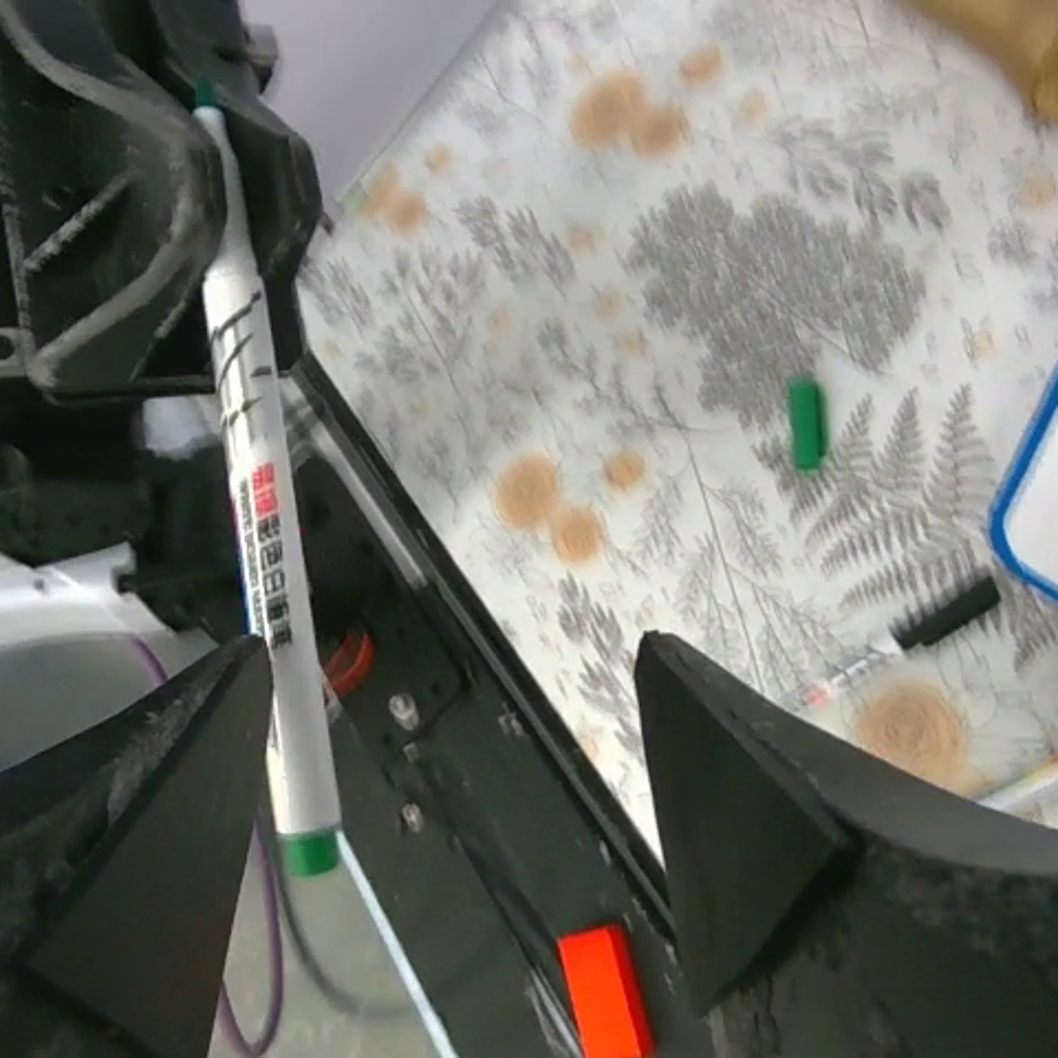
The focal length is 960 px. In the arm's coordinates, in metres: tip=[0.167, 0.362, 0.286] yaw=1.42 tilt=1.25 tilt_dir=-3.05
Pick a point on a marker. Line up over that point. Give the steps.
Marker: at (300, 772)
Where the gripper would land: (884, 759)
Offset right in the picture ≈ -0.027 m
Offset up in the picture ≈ -0.017 m
Picture right, in the arm's axes = (cos(yaw), sin(yaw)) = (cos(1.42), sin(1.42)) = (0.150, 0.989)
Picture up, in the arm's axes = (-sin(yaw), cos(yaw)) = (-0.989, 0.150)
Move = offset right × picture right + offset up × picture up = -0.027 × (0.150, 0.989) + (-0.017) × (-0.989, 0.150) = (0.013, -0.029) m
New position = tip + move = (0.167, 0.362) + (0.013, -0.029) = (0.180, 0.333) m
Length of the move = √(0.013² + (-0.029)²) = 0.032 m
Lined up already (within 0.02 m)? 0.032 ≥ 0.02, so no
